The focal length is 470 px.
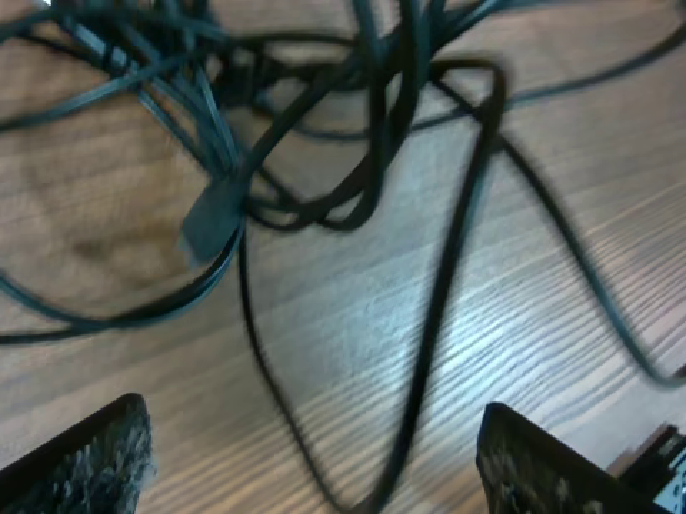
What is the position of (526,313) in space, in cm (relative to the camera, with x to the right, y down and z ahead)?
(10.7, 3.3, 27.5)

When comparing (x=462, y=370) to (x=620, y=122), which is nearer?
(x=462, y=370)

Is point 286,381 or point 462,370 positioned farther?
point 462,370

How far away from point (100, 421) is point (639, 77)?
346mm

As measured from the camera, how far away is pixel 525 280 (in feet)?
0.881

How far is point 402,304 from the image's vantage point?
22.0 cm

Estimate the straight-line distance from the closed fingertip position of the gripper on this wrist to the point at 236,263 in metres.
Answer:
0.089

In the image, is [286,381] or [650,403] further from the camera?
[650,403]

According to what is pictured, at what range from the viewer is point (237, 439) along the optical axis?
0.183m

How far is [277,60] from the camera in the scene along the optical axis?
0.166 metres

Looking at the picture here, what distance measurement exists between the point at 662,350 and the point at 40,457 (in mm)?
447

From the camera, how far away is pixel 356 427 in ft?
0.714

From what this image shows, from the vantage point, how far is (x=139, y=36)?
137 millimetres

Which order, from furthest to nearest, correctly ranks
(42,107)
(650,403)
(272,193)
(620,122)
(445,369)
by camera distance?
(650,403)
(620,122)
(445,369)
(272,193)
(42,107)

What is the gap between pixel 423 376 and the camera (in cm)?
23.7

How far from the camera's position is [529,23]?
23.5 cm

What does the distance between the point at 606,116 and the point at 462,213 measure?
0.130 m

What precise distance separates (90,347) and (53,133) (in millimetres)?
68

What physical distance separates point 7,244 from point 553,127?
0.847 ft

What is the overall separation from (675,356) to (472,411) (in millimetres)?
252

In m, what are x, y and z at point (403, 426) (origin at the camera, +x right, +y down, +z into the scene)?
(0.030, 0.086, 0.236)

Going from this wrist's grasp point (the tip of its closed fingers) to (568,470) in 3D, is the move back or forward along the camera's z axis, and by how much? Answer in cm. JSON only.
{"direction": "back", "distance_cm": 2.7}

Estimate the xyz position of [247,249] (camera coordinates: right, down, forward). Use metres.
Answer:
(-0.036, -0.003, 0.172)

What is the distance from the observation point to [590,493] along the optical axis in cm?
6.3

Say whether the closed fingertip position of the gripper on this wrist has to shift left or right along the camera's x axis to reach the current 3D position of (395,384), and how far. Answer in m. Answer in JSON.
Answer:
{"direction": "right", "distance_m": 0.031}

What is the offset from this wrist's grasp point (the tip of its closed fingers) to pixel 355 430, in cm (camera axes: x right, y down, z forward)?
(1.1, 4.7, 12.3)

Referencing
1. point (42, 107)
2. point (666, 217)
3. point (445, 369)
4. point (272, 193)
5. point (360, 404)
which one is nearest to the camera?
point (42, 107)
